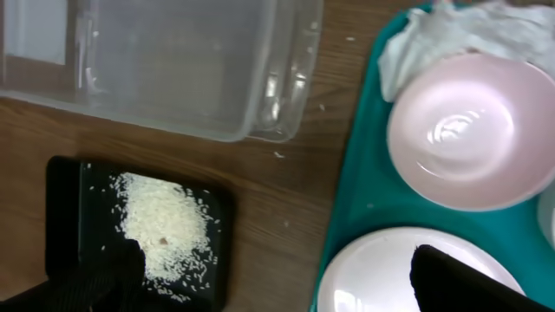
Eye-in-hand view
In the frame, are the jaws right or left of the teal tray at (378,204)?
Left
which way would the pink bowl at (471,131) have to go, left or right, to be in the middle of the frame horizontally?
Left
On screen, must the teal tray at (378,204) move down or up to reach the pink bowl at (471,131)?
Up
